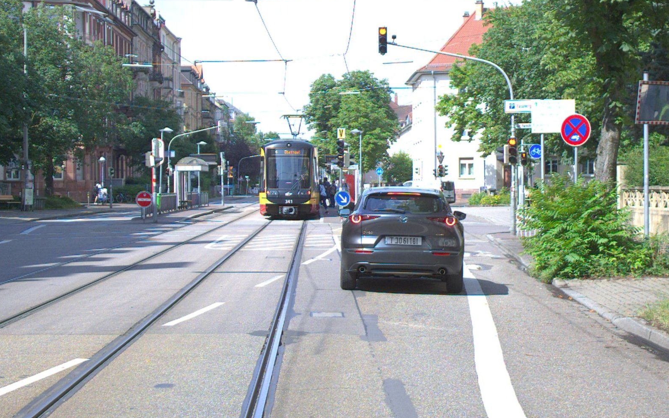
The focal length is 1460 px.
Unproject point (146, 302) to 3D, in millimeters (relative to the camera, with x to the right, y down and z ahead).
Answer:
(-2441, 1212, 18967)

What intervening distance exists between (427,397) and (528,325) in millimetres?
6562

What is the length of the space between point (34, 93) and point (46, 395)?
219 ft

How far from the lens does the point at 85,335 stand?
48.7ft

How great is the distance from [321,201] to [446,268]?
42059mm

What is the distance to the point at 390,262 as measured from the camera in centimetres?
2044

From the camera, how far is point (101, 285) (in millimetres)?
22438

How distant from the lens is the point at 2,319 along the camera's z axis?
55.0 feet

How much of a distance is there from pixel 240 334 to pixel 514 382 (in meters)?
4.20

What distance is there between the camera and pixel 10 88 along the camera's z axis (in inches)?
2894

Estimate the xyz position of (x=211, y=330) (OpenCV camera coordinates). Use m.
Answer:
(-1.28, 1.27, 15.28)

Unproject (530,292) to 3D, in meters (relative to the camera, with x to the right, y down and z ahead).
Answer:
(3.01, 1.28, 22.33)

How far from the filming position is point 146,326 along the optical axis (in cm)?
1583

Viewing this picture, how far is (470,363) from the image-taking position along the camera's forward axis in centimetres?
1280

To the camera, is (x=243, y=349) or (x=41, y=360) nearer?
(x=41, y=360)

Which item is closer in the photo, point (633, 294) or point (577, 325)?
point (577, 325)

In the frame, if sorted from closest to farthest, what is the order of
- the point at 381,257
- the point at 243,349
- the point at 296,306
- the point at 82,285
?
the point at 243,349 < the point at 296,306 < the point at 381,257 < the point at 82,285

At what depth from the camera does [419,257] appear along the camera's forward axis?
803 inches

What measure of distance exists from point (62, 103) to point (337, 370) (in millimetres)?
67945

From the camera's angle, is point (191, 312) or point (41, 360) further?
point (191, 312)

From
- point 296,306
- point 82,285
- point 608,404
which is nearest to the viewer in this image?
point 608,404

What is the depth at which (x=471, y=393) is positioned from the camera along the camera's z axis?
1092cm

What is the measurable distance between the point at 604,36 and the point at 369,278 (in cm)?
675
